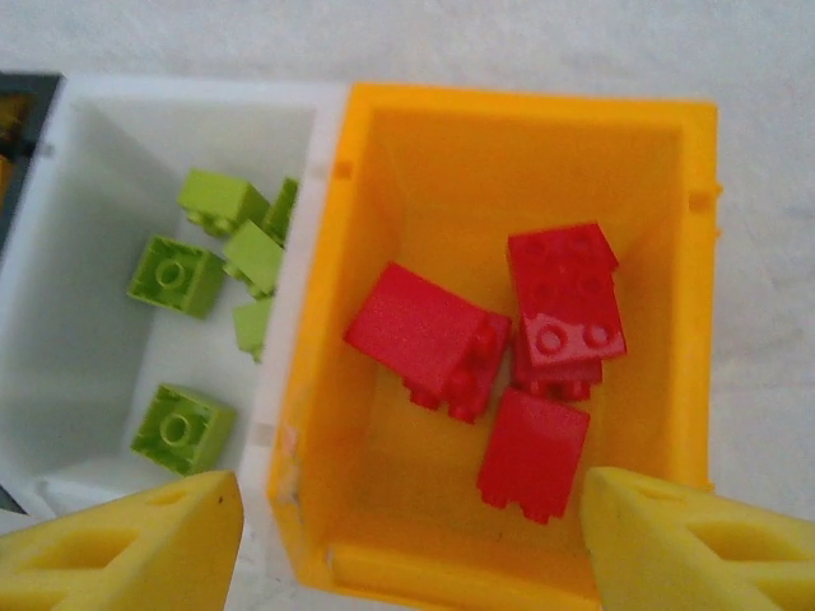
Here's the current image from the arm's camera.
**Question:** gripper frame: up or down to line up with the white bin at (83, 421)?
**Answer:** down

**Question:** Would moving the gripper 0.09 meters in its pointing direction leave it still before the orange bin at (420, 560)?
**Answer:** No.

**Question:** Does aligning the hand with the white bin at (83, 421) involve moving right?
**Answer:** No.

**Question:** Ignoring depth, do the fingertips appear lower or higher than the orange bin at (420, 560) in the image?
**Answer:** Higher.

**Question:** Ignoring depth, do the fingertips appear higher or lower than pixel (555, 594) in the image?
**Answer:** Higher.

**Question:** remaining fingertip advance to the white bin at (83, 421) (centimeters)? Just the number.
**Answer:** 10.6

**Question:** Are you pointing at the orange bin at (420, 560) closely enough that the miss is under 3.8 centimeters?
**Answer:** No.

